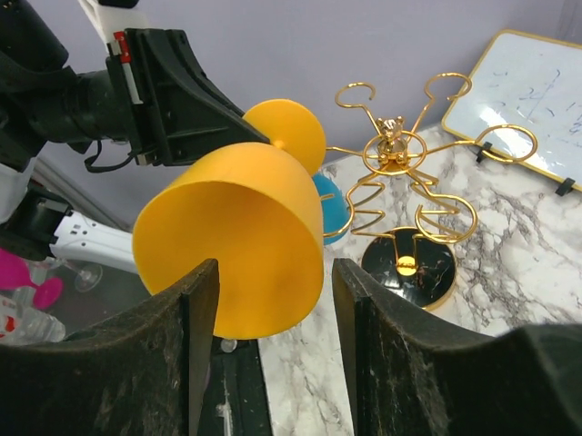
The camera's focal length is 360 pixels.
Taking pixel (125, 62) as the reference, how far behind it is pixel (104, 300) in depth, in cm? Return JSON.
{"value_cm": 52}
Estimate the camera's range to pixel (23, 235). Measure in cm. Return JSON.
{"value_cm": 49}
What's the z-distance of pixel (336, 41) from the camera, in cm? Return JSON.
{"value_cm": 63}
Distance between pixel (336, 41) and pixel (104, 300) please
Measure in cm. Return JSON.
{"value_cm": 70}
